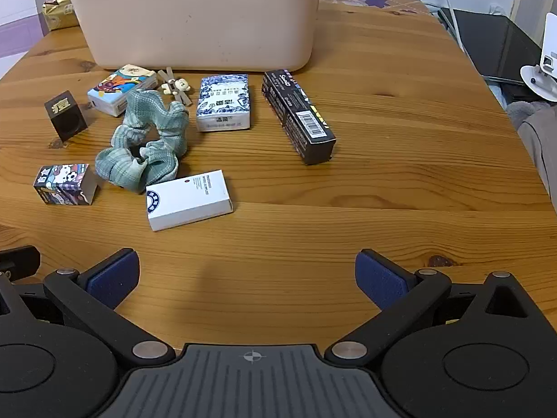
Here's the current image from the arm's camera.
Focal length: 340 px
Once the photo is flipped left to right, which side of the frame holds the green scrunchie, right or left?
right

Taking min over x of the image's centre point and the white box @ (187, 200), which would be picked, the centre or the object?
the object

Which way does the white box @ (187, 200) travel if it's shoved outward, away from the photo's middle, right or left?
left

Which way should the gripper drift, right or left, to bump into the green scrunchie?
left

